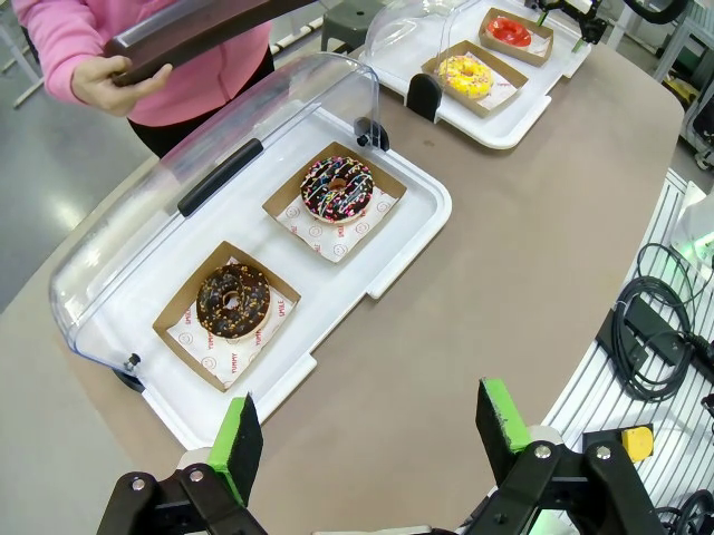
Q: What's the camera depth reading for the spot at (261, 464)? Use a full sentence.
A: The distance from the camera to the spot at (261, 464) is 42.1 cm.
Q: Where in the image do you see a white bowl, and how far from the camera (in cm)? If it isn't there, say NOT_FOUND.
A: NOT_FOUND
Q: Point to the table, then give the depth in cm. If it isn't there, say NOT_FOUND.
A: (503, 280), 50.0 cm
